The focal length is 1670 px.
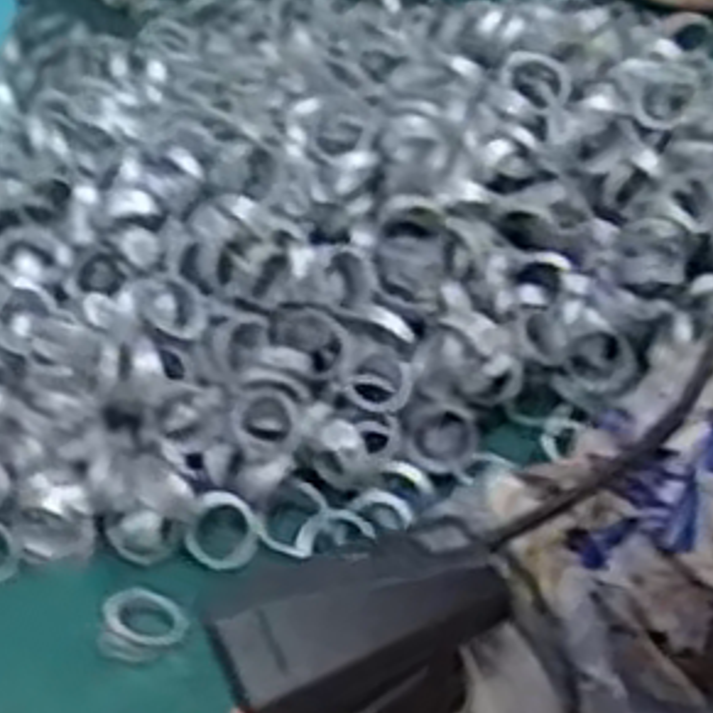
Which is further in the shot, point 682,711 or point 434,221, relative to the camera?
point 434,221

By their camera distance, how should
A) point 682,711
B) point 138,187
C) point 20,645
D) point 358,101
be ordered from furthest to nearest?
1. point 358,101
2. point 138,187
3. point 20,645
4. point 682,711

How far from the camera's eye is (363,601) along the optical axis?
403 millimetres

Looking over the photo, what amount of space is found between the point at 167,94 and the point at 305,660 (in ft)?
1.19

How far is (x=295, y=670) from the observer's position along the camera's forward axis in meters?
0.40

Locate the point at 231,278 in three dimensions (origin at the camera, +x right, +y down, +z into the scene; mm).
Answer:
(-45, -28, 600)

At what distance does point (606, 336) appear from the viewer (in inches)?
24.21

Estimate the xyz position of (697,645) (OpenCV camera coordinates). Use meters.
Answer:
(0.088, 0.075, 0.448)

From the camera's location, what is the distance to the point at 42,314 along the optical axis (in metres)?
0.58

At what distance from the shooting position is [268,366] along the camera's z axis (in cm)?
58.0

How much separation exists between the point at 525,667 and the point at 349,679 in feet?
0.17

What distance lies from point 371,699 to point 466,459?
20.3cm

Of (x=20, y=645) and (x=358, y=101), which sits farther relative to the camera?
(x=358, y=101)

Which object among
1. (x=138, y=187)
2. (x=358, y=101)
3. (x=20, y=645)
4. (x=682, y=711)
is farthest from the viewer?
(x=358, y=101)

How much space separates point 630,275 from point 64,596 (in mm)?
241

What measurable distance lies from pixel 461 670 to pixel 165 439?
7.43 inches

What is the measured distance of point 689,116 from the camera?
2.299 ft

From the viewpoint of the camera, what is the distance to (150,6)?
826 millimetres

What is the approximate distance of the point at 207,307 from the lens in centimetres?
59.7

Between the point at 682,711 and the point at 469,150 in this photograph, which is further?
the point at 469,150

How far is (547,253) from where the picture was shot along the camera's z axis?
2.083 feet

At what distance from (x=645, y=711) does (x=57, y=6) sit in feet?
1.66

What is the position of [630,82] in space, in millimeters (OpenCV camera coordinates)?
(112, -112, 683)
